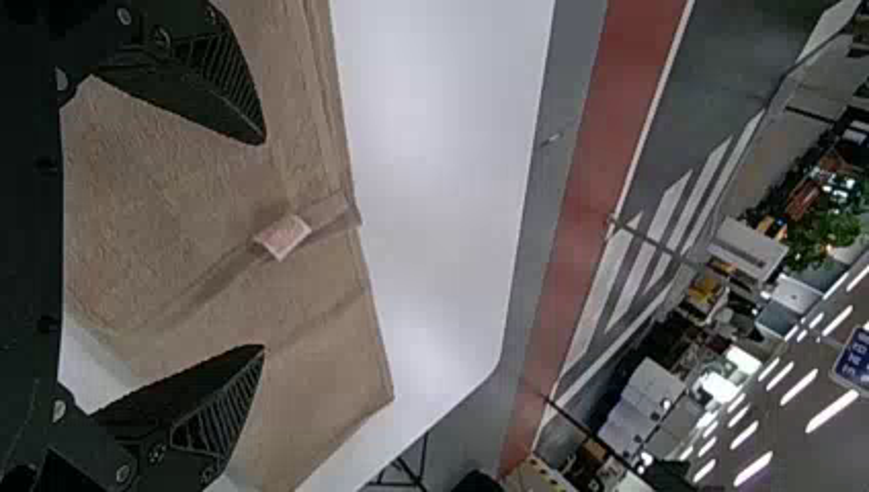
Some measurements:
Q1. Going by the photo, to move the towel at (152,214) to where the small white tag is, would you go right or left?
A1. right

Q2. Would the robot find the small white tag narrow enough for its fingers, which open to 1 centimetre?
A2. no

